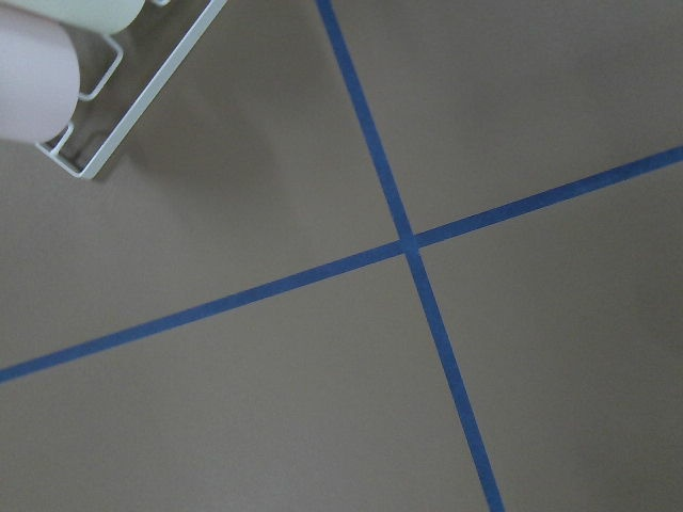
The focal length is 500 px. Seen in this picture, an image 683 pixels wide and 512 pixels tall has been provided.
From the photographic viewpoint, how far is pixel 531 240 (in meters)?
0.335

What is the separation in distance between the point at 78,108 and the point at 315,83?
17.7 centimetres

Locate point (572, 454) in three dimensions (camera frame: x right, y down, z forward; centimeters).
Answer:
(15.6, 13.3, 33.5)

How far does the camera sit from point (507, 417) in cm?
33.9

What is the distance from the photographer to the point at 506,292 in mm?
337

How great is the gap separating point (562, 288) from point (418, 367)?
0.111 m

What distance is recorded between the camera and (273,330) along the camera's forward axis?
0.355m

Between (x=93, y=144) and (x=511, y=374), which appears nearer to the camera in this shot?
(x=511, y=374)

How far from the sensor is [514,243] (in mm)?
336

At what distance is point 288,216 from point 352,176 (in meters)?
0.053

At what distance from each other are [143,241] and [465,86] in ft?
0.831

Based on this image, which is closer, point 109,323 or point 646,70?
point 646,70

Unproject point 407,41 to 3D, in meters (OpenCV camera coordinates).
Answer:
(0.045, -0.150, 0.341)

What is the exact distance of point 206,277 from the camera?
1.178 feet

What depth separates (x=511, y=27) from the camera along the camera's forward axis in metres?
0.334

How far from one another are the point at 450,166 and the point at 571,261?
103mm

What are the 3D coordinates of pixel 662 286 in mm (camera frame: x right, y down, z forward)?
(211, 18, 327)

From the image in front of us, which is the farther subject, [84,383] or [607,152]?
[84,383]

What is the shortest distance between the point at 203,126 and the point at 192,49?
56mm

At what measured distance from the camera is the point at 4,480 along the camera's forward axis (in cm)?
37.8

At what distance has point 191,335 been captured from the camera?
0.361 meters
